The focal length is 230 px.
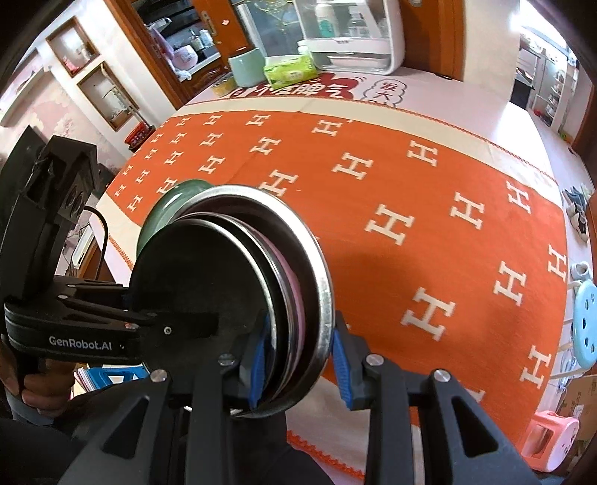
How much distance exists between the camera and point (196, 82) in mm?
1183

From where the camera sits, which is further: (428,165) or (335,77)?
(335,77)

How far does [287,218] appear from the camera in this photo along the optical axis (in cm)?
12.3

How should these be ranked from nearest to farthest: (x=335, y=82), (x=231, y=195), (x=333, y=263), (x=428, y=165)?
(x=231, y=195), (x=333, y=263), (x=428, y=165), (x=335, y=82)

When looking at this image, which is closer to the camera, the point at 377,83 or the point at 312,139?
the point at 312,139

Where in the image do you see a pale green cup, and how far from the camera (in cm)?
(246, 67), 48.7 cm

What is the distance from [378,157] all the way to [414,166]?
0.055 m

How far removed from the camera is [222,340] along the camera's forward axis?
0.140 m

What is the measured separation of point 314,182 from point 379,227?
114mm

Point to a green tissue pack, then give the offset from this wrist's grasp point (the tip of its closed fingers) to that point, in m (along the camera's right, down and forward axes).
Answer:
(291,71), offset (-0.022, -0.523, 0.321)

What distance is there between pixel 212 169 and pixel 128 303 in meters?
0.322

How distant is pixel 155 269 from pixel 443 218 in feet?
0.982

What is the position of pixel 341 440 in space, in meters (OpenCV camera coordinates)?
(0.041, 0.181, 0.168)

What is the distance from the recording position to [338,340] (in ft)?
0.302

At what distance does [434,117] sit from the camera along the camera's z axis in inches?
12.47

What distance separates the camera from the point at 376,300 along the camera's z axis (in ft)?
0.729

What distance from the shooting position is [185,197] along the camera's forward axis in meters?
0.326

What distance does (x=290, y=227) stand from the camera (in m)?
0.122

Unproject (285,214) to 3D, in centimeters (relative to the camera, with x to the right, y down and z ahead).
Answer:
(-0.8, -2.3, 12.3)

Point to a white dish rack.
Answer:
(355, 33)
